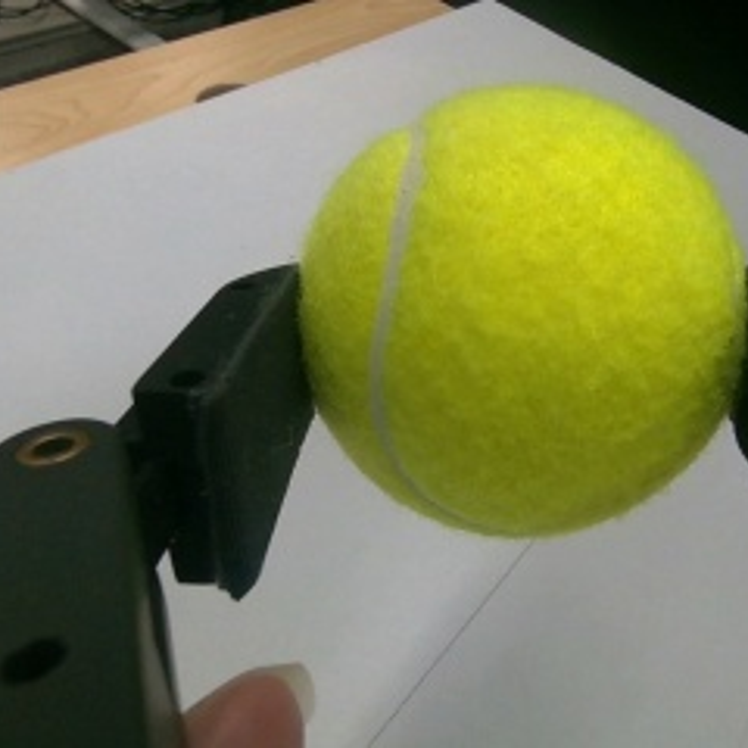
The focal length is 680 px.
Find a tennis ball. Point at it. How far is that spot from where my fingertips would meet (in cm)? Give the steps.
Where the fingertips would meet: pixel (506, 344), depth ≈ 10.8 cm
Tennis ball: pixel (525, 303), depth ≈ 8.3 cm
Ahead = object depth - fingertip depth = 8.3 - 10.8 = -2.5 cm
Right of the fingertips ≈ 0.1 cm
Down from the fingertips ≈ -0.4 cm
Straight-line distance = √(ahead² + right² + down²) = √((-2.5)² + 0.1² + (-0.4)²) = 2.5 cm
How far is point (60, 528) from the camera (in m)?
0.061
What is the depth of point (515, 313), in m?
0.083
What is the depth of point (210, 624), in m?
0.207
